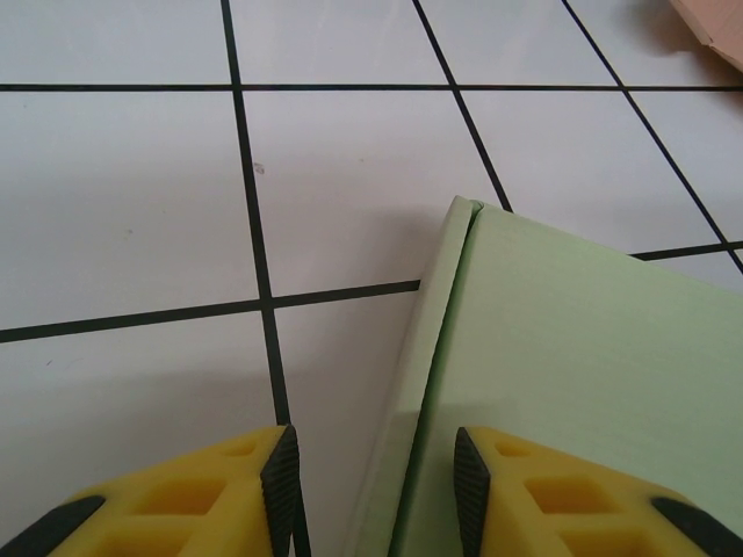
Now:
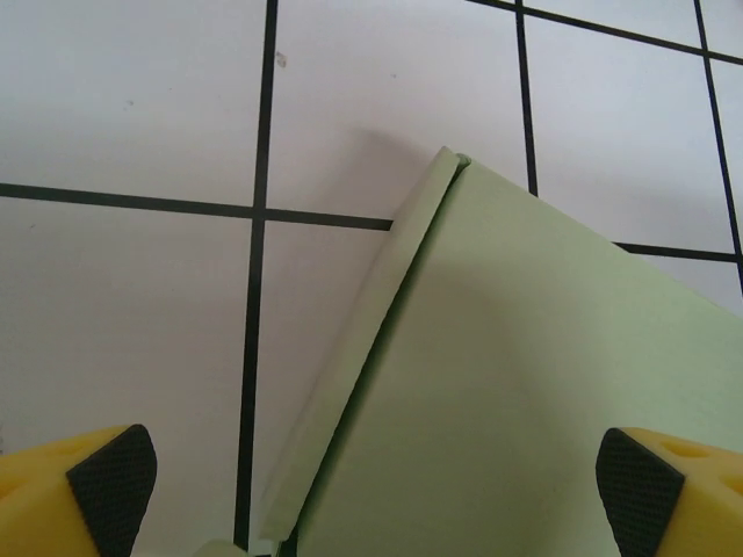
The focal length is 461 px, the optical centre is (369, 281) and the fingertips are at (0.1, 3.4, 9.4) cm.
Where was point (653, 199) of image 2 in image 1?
[629, 210]
